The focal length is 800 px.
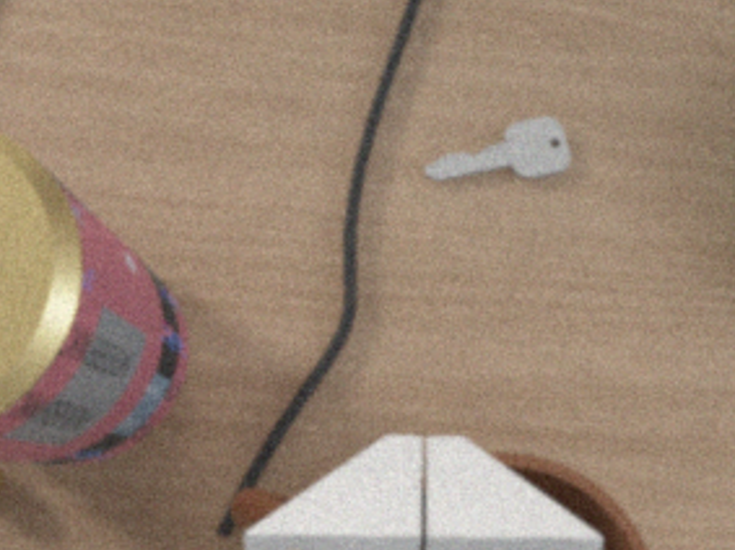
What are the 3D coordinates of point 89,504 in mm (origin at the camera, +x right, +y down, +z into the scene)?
(-91, 76, 267)

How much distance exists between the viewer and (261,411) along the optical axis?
0.274m

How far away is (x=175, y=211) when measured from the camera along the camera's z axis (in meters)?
0.293

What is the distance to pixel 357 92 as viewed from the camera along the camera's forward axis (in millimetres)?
304

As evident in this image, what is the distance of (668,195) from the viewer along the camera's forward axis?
0.293m

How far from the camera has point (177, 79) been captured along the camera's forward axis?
30.6 centimetres

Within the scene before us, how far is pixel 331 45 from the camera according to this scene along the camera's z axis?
0.309 m

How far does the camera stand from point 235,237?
11.42 inches

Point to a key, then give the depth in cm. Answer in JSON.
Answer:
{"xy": [515, 151], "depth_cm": 29.4}

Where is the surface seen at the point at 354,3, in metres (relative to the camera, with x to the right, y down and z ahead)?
(-0.004, -0.102, 0.314)

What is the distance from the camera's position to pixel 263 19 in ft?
1.024
